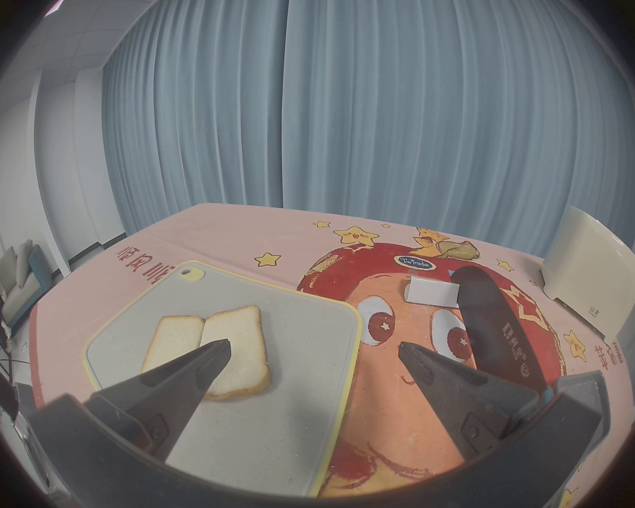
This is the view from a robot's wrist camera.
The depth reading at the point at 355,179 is 823 mm.
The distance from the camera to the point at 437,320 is 159 mm.
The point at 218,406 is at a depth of 89 mm.
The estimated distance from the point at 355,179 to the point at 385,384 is 857 mm.
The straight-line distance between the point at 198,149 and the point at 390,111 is 1169 mm.
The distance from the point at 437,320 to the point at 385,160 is 768 mm.
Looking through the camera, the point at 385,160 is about 725 mm away.
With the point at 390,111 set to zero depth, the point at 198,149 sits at 357 mm.
